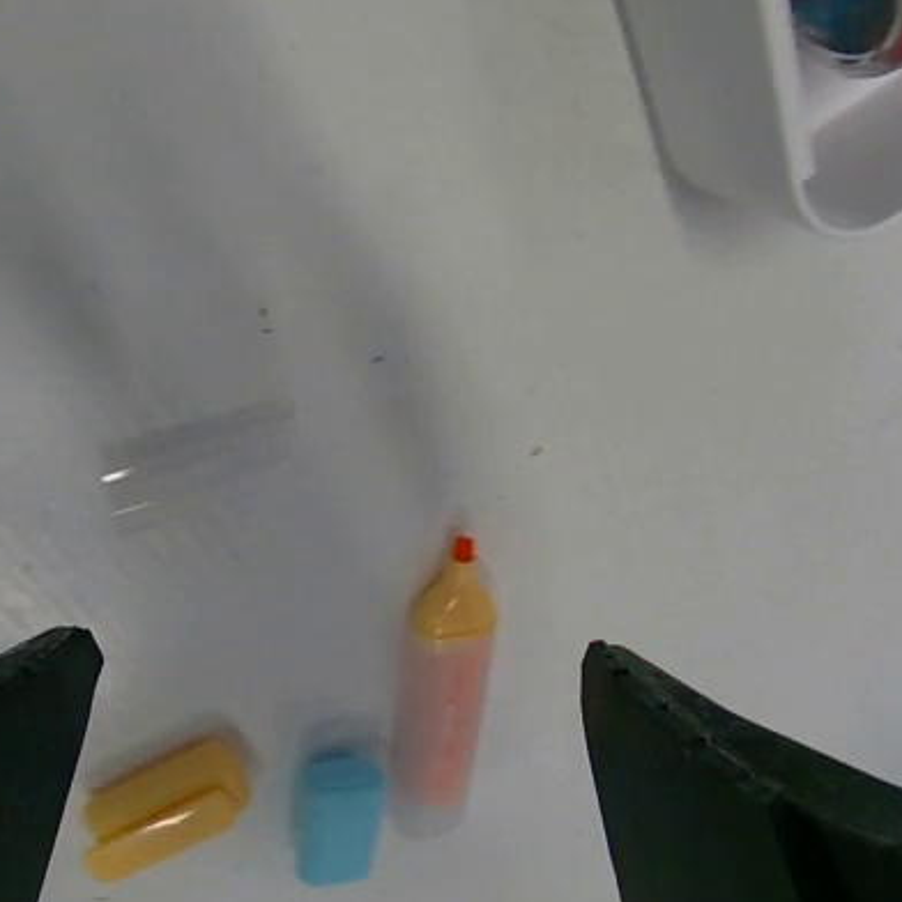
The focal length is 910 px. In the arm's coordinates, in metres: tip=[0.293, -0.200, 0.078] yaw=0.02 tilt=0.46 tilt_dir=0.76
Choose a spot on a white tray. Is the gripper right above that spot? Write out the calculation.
White tray: pixel (765, 127)
Where the gripper would land: (240, 473)
Error right in the picture: about 0.089 m
Error up in the picture: about 0.073 m
Picture right, in the arm's axes = (cos(yaw), sin(yaw)) = (cos(0.02), sin(0.02)) = (1.000, 0.020)
Picture up, in the arm's axes = (-sin(yaw), cos(yaw)) = (-0.020, 1.000)
Move = error right * picture right + error up * picture up = 0.089 * (1.000, 0.020) + 0.073 * (-0.020, 1.000) = (0.088, 0.075) m
Target = tip + move = (0.293, -0.200) + (0.088, 0.075) = (0.381, -0.125) m
Distance to move = sqrt(0.088^2 + 0.075^2) = 0.116 m
Lined up (within 0.02 m)? 0.116 >= 0.02, so no
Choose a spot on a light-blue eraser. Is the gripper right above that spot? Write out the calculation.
Light-blue eraser: pixel (339, 788)
Where the gripper would land: (240, 473)
Error right in the picture: about 0.017 m
Error up in the picture: about -0.091 m
Picture right, in the arm's axes = (cos(yaw), sin(yaw)) = (cos(0.02), sin(0.02)) = (1.000, 0.020)
Picture up, in the arm's axes = (-sin(yaw), cos(yaw)) = (-0.020, 1.000)
Move = error right * picture right + error up * picture up = 0.017 * (1.000, 0.020) + (-0.091) * (-0.020, 1.000) = (0.019, -0.091) m
Target = tip + move = (0.293, -0.200) + (0.019, -0.091) = (0.312, -0.291) m
Distance to move = sqrt(0.019^2 + (-0.091)^2) = 0.093 m
Lined up (within 0.02 m)? 0.093 >= 0.02, so no
